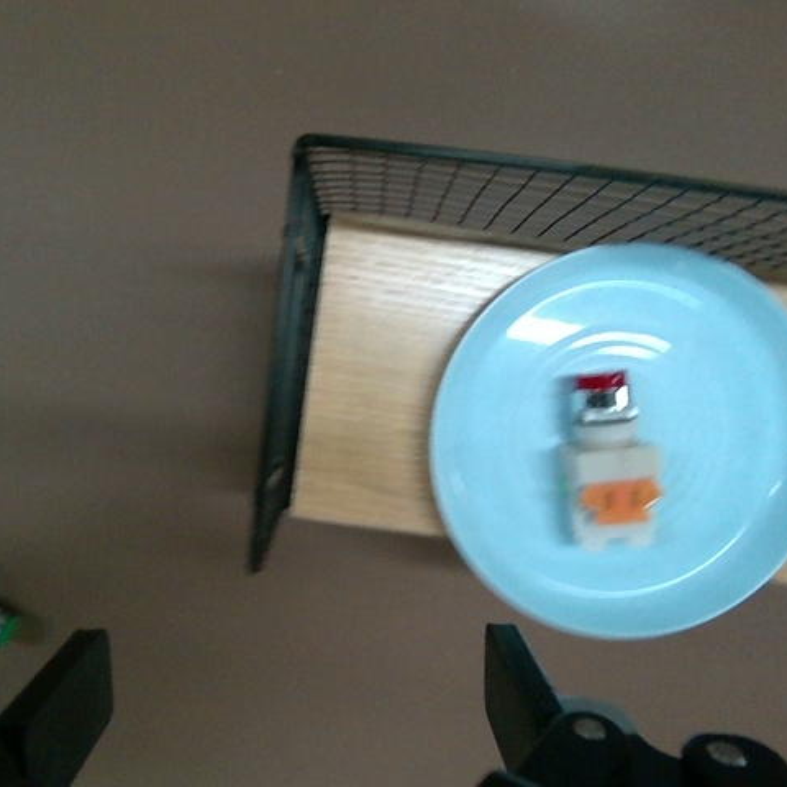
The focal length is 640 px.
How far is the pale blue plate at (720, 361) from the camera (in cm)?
29.3
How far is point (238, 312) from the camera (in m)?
0.47
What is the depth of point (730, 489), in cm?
29.4
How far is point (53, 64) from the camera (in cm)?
45.3
